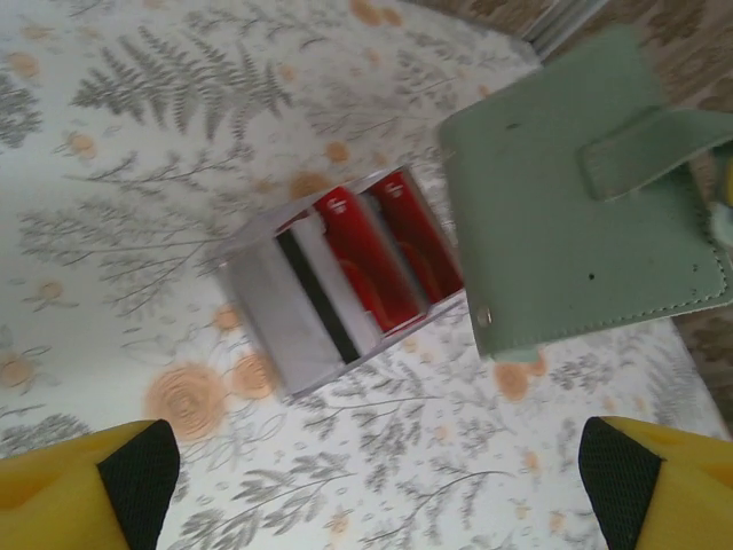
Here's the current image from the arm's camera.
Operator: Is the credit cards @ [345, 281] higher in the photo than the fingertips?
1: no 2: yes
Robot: 2: yes
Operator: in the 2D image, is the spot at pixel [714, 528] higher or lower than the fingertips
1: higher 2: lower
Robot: 2: lower
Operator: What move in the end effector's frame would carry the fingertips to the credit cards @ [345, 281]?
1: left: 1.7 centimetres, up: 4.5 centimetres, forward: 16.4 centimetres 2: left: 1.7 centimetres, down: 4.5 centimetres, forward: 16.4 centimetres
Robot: 2: left: 1.7 centimetres, down: 4.5 centimetres, forward: 16.4 centimetres
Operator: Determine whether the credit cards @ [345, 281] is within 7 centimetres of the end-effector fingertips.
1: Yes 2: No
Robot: 2: No
